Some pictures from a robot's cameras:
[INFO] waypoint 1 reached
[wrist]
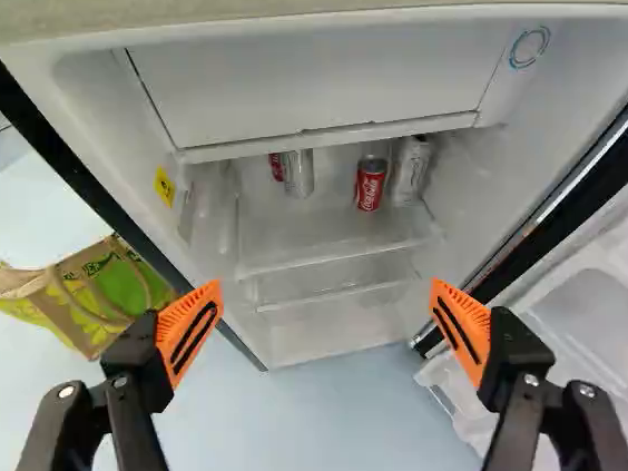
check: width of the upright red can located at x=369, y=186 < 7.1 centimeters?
Yes
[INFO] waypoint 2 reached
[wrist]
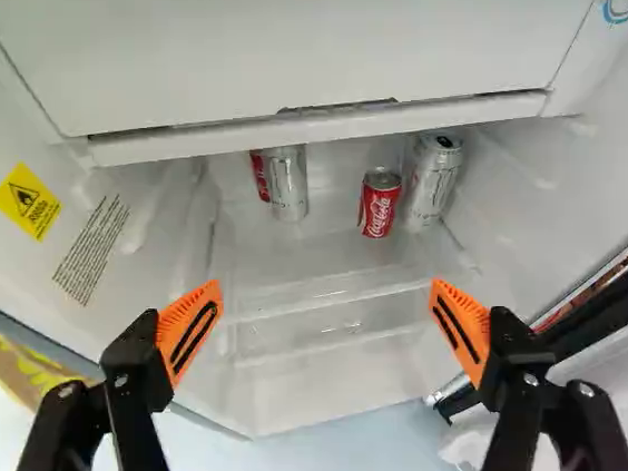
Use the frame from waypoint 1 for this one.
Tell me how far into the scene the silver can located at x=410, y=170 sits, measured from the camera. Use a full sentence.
The silver can located at x=410, y=170 has a depth from the camera of 47.5 centimeters.
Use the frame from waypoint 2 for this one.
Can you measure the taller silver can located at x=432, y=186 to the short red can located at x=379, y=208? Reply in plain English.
Straight-line distance, the taller silver can located at x=432, y=186 to the short red can located at x=379, y=208: 7.7 centimeters.
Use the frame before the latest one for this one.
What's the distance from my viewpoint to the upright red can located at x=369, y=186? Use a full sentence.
From the lens, the upright red can located at x=369, y=186 is about 49.6 centimeters away.
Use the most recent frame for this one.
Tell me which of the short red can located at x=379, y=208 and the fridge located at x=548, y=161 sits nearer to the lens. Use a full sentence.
Weighing the short red can located at x=379, y=208 against the fridge located at x=548, y=161 for camera distance, the nearer is the fridge.
